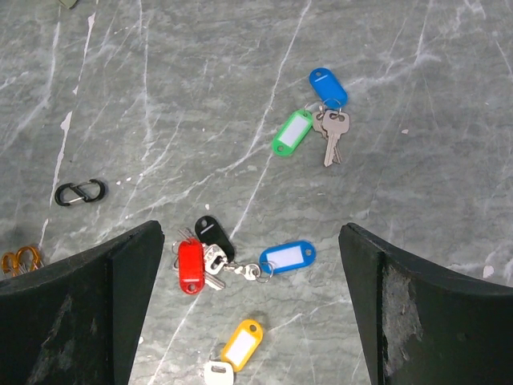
### Which is farther from the gripper's fingertips, the blue-tagged key seen at (287, 257) or the yellow-tagged key seen at (240, 342)?
the yellow-tagged key

### Estimate from the photo: is the green-tagged key seen at (292, 132) within 80 mm of the gripper's fingertips in a straight line?
nope

